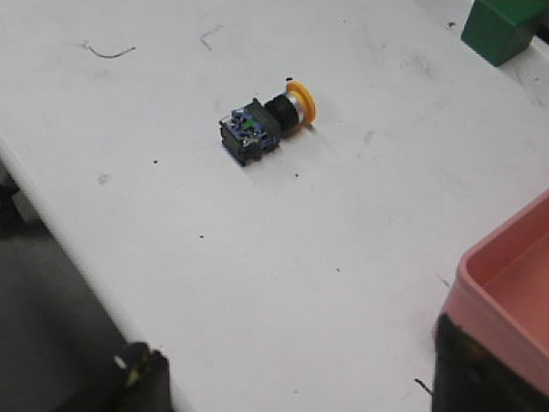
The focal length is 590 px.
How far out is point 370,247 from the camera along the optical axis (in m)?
0.450

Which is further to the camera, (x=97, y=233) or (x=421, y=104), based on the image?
(x=421, y=104)

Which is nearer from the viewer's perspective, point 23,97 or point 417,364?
point 417,364

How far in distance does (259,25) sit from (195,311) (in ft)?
0.989

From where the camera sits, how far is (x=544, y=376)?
0.315m

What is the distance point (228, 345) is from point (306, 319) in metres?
0.058

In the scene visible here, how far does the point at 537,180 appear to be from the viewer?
490 mm

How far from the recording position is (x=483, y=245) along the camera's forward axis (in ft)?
1.105

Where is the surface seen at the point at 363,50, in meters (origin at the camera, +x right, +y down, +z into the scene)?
(0.085, -0.149, 0.567)

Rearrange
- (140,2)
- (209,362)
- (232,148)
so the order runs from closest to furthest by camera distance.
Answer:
(209,362) < (232,148) < (140,2)

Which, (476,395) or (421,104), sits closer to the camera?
(476,395)

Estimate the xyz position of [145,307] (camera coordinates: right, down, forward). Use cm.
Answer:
(-9.1, 7.2, 41.6)

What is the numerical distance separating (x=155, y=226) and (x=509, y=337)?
0.859 feet

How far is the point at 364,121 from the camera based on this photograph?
52.0cm

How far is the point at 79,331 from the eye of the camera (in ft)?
3.805

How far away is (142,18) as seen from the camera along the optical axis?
575 millimetres

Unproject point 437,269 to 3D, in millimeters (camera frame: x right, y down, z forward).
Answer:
(123, 48, 442)

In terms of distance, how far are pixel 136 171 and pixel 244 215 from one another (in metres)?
0.096

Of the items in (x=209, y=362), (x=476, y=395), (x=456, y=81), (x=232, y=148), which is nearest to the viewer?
(x=476, y=395)

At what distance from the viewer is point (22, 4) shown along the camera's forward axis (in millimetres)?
574

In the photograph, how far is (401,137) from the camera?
0.512m

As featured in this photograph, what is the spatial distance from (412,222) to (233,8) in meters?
0.285

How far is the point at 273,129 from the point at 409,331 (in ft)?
0.620
